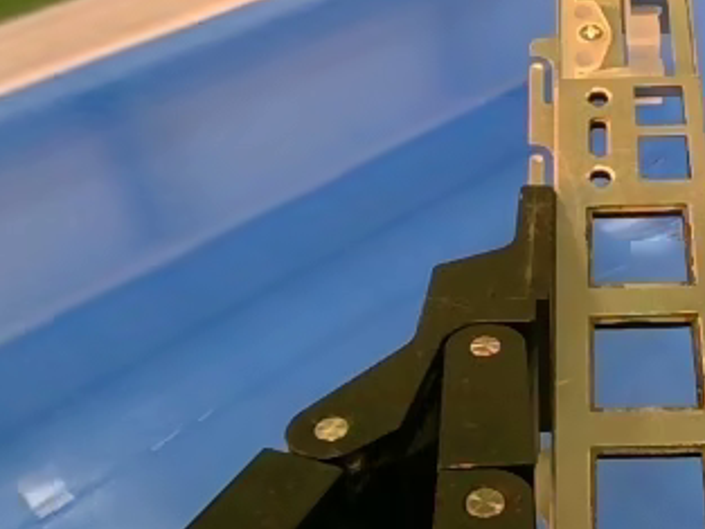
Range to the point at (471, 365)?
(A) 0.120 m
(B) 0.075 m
A
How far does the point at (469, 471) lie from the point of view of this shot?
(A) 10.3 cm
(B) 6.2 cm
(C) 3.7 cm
A
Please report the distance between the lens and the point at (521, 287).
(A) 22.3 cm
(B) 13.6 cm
B
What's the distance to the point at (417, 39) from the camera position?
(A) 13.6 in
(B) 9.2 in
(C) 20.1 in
A
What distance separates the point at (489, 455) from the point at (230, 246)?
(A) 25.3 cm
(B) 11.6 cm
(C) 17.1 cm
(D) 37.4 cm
A
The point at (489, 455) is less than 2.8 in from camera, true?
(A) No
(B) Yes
A
